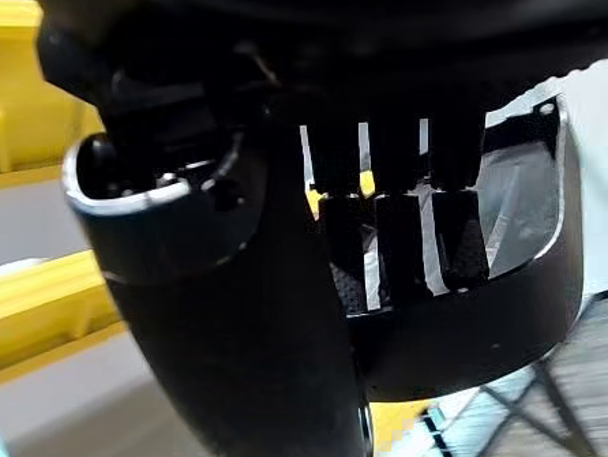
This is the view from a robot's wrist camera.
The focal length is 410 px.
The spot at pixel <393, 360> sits 4 inches from the camera.
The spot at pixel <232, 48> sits 2 inches from the camera.
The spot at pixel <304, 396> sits 3 inches from the camera.
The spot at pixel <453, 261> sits 4 inches from the camera.
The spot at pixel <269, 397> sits 3 inches from the camera.
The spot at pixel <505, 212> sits 5 inches from the camera.
